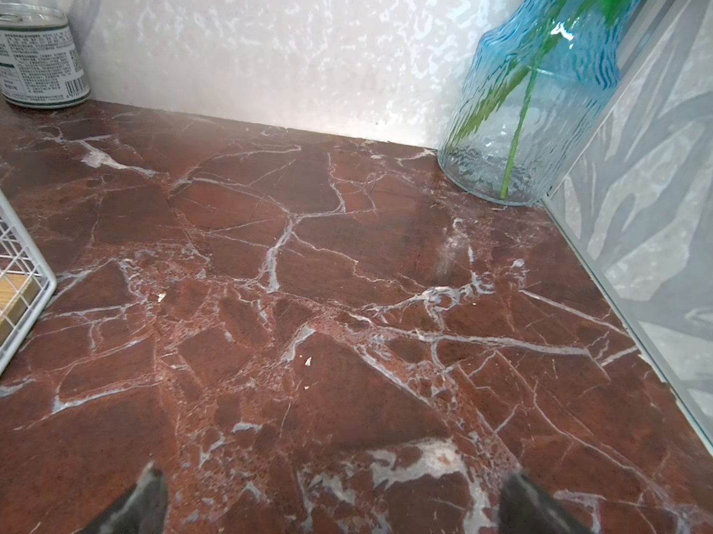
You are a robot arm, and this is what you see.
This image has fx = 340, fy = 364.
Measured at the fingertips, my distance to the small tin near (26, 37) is 420 mm.
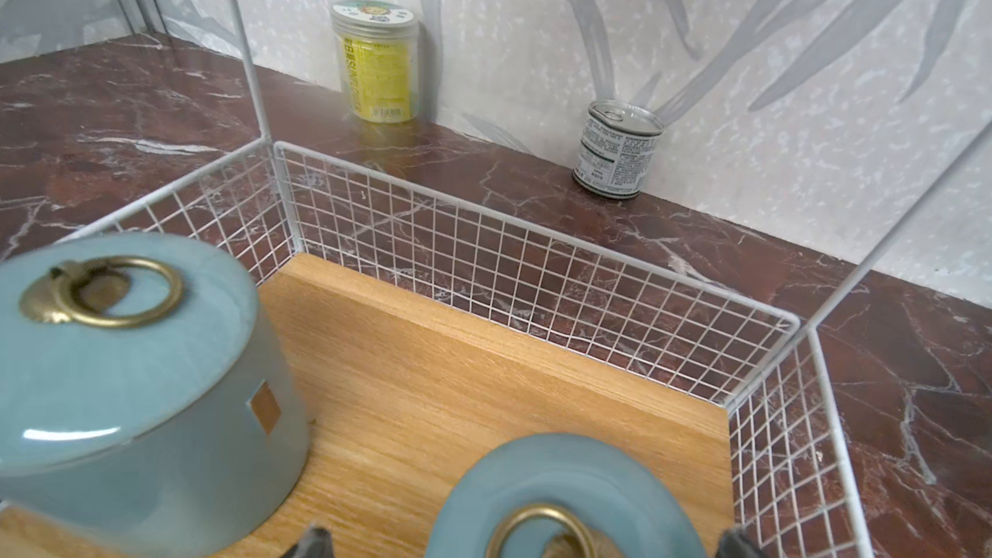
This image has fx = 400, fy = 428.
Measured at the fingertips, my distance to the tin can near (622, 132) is 349 mm.
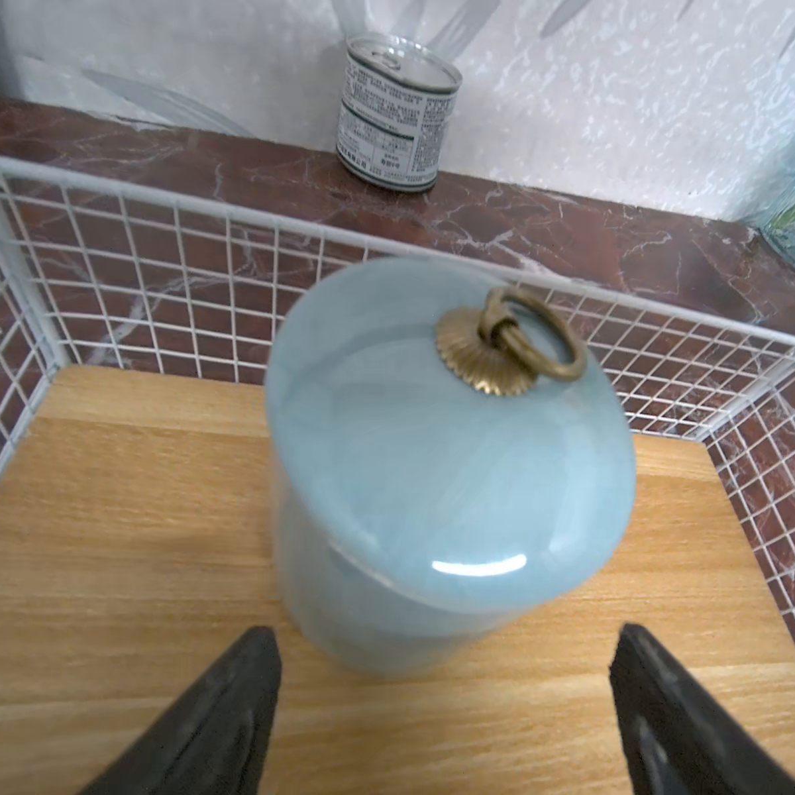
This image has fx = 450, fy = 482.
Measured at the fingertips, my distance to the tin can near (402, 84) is 280 mm.
